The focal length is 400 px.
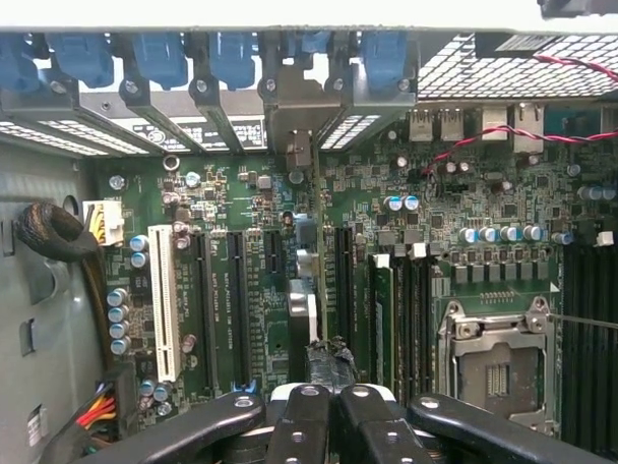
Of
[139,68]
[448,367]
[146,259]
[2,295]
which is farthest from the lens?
[448,367]

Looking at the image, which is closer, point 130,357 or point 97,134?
point 97,134

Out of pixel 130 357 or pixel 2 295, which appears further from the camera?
pixel 130 357

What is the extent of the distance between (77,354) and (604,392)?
0.315 metres

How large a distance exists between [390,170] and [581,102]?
0.106 metres

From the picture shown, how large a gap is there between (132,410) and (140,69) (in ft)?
0.613

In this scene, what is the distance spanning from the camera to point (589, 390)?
0.826ft

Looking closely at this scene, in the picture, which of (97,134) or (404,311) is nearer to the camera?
(97,134)

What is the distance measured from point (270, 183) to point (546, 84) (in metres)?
0.144

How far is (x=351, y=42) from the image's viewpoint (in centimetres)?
11.8

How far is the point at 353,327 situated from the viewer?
9.24 inches

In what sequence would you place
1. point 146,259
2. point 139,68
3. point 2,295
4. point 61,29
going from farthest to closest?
point 146,259 → point 2,295 → point 139,68 → point 61,29

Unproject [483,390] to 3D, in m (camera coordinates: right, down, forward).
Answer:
(0.108, 0.098, 0.245)

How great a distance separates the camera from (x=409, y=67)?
0.399 ft

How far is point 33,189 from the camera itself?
17.4cm

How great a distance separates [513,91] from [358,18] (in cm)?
14.2

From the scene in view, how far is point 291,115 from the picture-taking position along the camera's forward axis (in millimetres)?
132

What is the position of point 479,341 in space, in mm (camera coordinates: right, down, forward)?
(103, 66, 241)

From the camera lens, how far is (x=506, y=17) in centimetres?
8.4

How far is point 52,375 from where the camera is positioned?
182mm

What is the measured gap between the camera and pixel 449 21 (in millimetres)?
82

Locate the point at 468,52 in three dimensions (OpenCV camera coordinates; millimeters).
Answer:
(54, -61, 136)

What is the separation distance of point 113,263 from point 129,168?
2.13 inches
